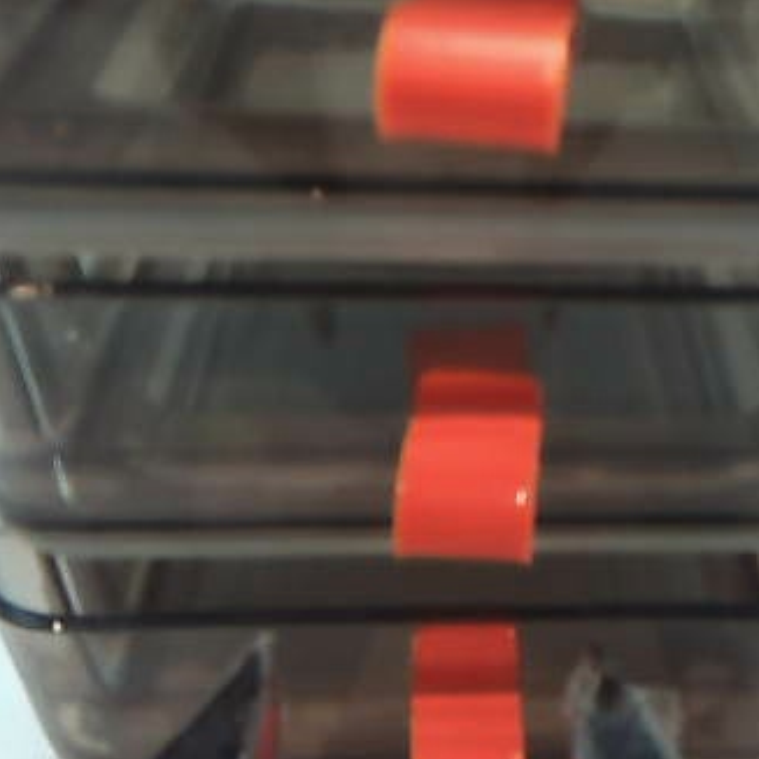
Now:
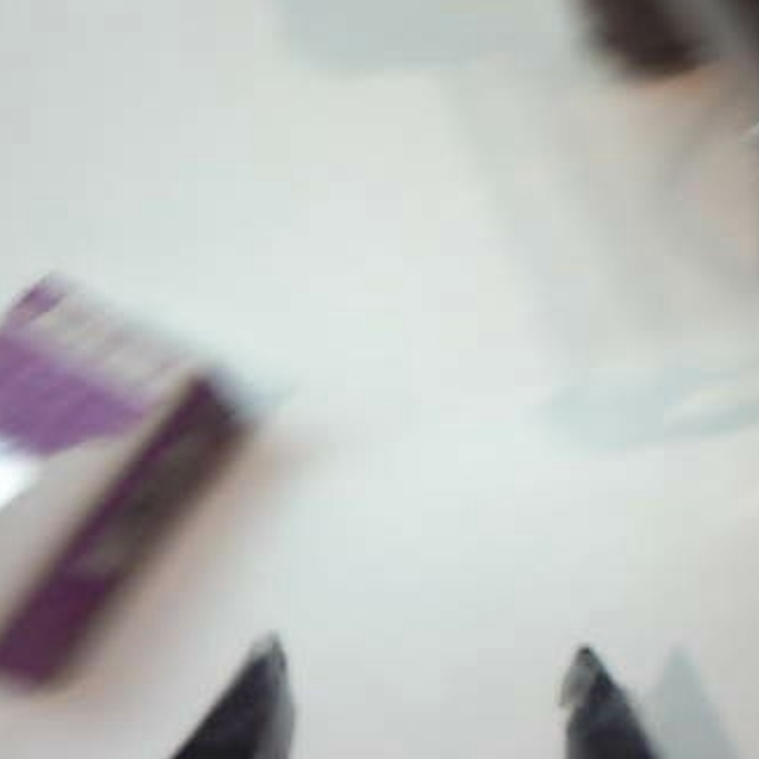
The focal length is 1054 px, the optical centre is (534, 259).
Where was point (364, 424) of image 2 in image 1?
out of view
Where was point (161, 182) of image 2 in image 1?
out of view
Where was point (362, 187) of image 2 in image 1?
out of view
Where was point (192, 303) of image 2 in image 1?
out of view
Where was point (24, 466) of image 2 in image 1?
out of view
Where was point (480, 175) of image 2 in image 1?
out of view
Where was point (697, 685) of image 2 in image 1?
out of view
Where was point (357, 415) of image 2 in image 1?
out of view
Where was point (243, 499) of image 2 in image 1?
out of view
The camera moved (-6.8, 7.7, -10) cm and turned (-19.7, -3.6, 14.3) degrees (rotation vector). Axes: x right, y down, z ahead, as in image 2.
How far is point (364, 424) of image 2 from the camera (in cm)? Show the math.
In image 1: out of view, so can't triangulate
Depth ~ 24.7 cm
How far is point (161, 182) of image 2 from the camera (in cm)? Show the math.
In image 1: out of view, so can't triangulate
Depth ~ 30.1 cm
